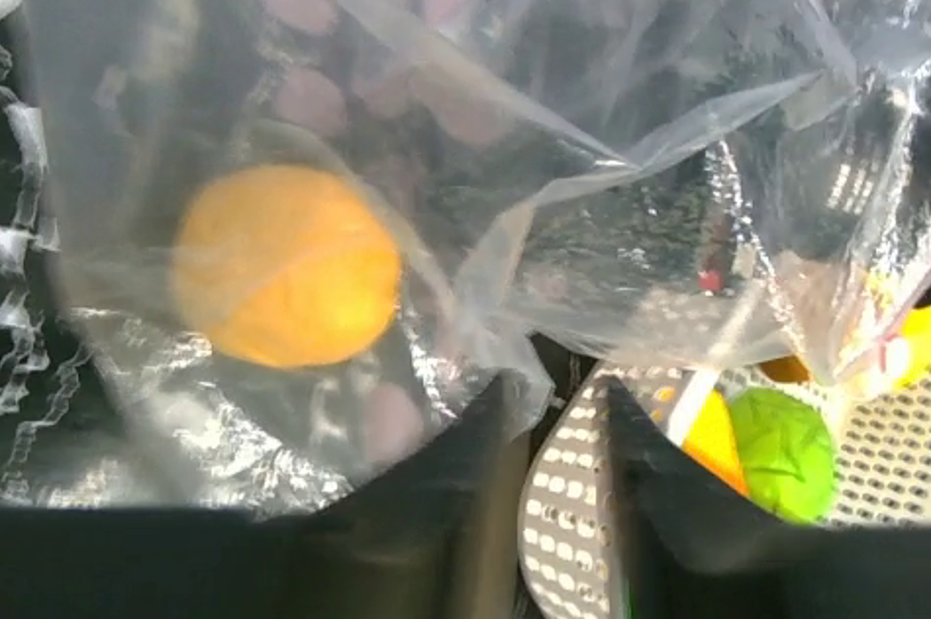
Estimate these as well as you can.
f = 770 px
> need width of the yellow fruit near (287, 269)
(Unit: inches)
2.7 in
